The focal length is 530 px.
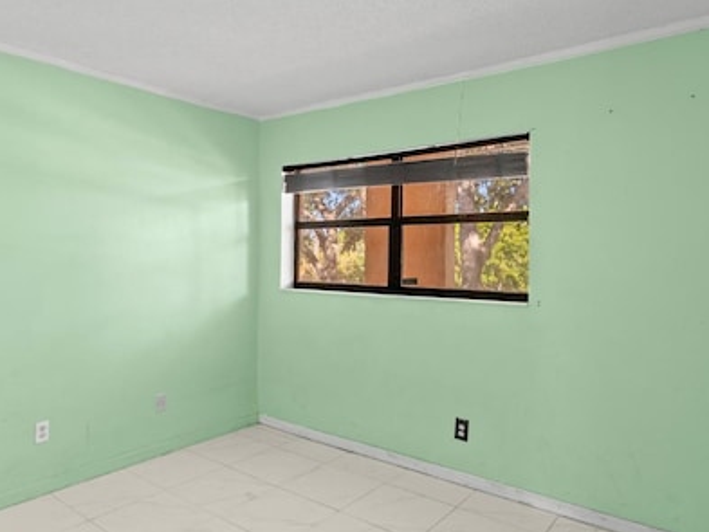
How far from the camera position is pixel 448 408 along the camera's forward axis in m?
3.26

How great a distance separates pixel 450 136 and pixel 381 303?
113cm

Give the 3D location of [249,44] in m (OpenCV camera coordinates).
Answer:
(-0.54, -1.14, 2.68)

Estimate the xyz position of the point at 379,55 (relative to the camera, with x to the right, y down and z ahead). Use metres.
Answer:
(0.13, -1.13, 2.86)

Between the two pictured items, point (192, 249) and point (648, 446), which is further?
point (192, 249)

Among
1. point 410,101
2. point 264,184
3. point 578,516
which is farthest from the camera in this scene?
point 264,184

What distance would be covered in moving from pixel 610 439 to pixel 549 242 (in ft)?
3.33

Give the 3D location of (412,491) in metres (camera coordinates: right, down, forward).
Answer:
(0.31, 1.27, 3.10)

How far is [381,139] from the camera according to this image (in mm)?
3517

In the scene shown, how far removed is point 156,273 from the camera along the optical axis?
3401 millimetres

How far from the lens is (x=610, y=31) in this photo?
262 centimetres

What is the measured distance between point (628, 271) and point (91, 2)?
2.77 meters

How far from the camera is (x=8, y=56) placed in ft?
8.64

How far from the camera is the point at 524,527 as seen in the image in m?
2.74

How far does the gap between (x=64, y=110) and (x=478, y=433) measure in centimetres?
300

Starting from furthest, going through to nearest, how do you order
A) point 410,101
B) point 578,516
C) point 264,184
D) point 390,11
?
1. point 264,184
2. point 410,101
3. point 578,516
4. point 390,11

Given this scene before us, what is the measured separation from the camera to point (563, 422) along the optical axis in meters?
2.89

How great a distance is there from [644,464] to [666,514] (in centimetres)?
23

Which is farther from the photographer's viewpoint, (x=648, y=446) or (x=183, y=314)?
(x=183, y=314)

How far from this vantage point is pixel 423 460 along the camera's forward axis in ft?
11.0

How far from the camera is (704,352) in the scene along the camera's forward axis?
8.35 ft

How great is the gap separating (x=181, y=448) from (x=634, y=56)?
3.48 meters

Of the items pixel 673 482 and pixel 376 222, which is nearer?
pixel 673 482
